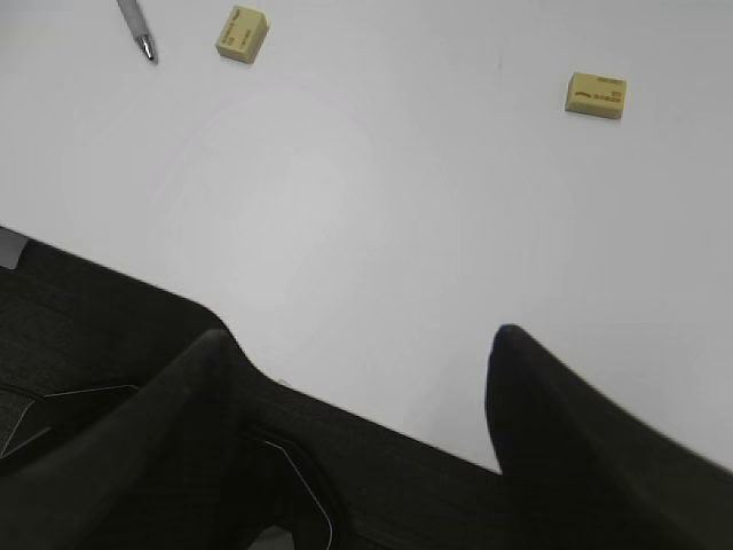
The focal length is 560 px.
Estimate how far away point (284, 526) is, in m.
0.792
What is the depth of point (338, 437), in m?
0.970
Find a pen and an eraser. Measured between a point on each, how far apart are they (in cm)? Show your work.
Pen: pixel (139, 33), depth ≈ 36.3 cm
Eraser: pixel (599, 96), depth ≈ 33.8 cm
Offset in the image plane ≈ 28.9 cm
Depth offset = 36.3 - 33.8 = 2.5 cm
Total distance = √(offset in the image plane² + depth offset²) = √(28.9² + 2.5²) = 29.0 cm
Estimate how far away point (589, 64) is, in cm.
35.7
